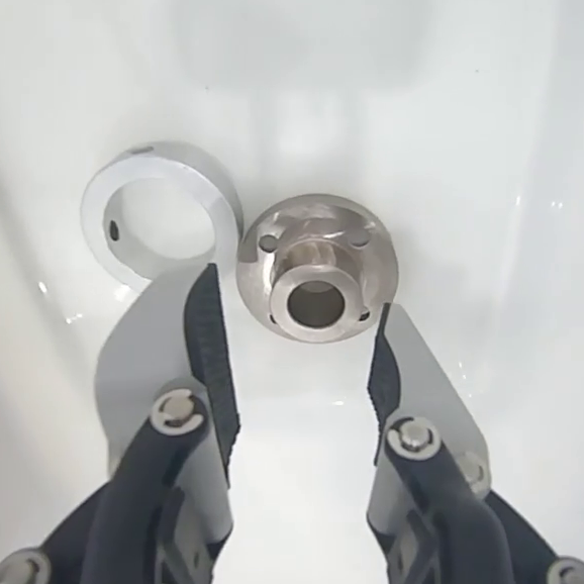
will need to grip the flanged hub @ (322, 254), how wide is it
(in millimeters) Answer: about 54 millimeters
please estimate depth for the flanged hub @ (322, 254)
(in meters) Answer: about 0.150 meters
